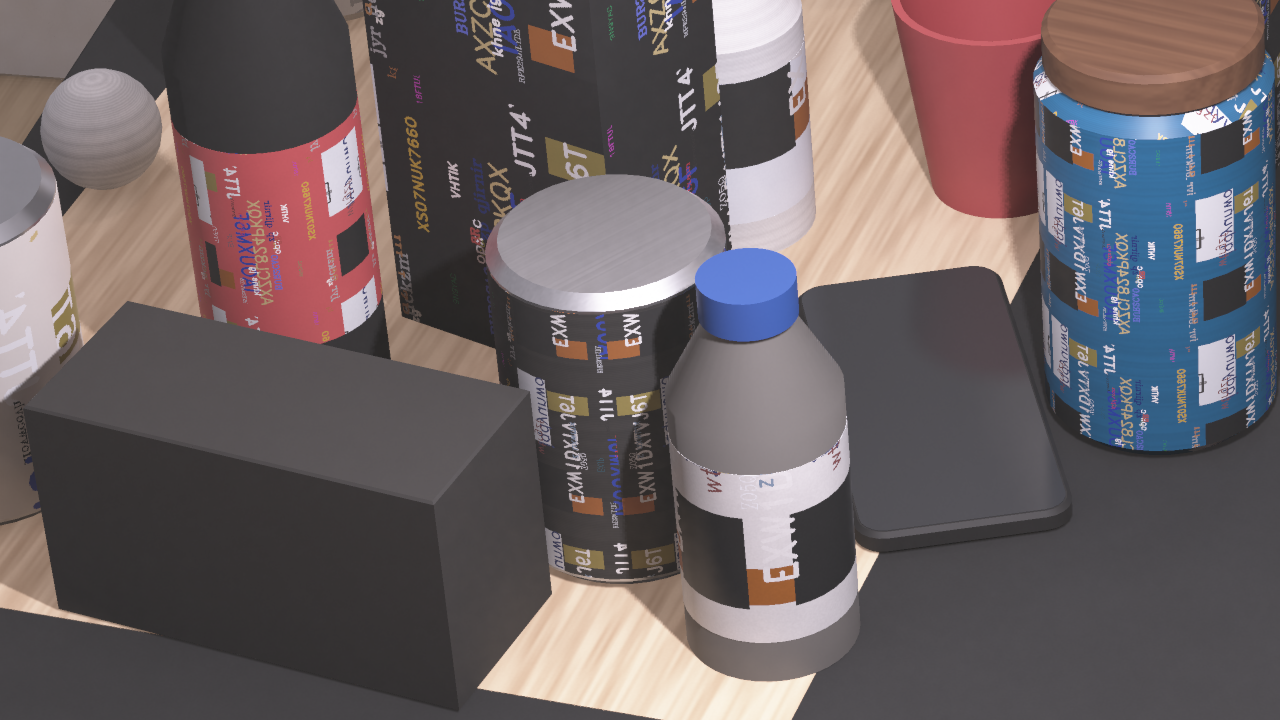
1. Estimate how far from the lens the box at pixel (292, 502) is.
154 cm.
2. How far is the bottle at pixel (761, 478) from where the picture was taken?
151 cm.
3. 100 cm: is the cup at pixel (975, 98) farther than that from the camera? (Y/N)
Y.
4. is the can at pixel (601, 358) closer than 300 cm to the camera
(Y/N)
Y.
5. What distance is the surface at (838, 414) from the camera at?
152 cm.
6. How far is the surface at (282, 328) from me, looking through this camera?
165 cm.
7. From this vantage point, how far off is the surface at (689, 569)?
155 cm.
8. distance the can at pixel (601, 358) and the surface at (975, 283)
21 cm.
